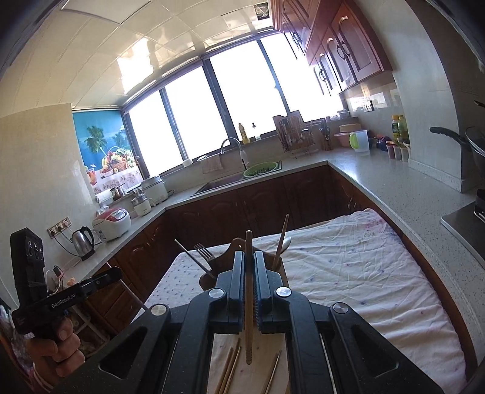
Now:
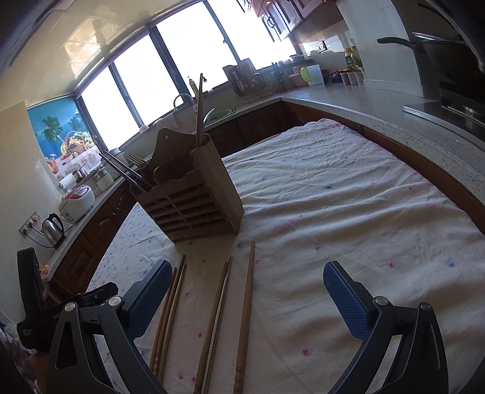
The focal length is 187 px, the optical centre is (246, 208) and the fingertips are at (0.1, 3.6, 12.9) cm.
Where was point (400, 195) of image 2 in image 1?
[412, 319]
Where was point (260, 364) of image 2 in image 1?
out of view
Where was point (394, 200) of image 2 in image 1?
[406, 323]
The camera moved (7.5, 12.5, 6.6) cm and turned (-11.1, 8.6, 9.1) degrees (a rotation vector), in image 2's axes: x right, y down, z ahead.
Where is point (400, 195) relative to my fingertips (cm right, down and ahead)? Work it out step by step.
Match in image 1: (412, 319)
Lens distortion: too large to triangulate
Depth ~ 19.3 cm
Right of the camera ~ 21.2 cm
Down from the camera ~ -1.7 cm
Offset = (right, down, depth) - fingertips = (21.2, -1.7, 19.3) - (0.1, 3.6, 12.9) = (21.1, -5.3, 6.4) cm
Would the fingertips close on that exact spot? no
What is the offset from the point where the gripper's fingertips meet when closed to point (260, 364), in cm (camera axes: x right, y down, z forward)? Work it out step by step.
Match in image 1: out of view, so can't triangulate
Depth ~ 12.4 cm
Right of the camera ~ 1.2 cm
Down from the camera ~ 14.1 cm
Offset = (right, down, depth) - fingertips = (1.2, 14.1, 12.4) - (0.1, 3.6, 12.9) = (1.1, 10.5, -0.5) cm
Would the fingertips close on that exact spot? no
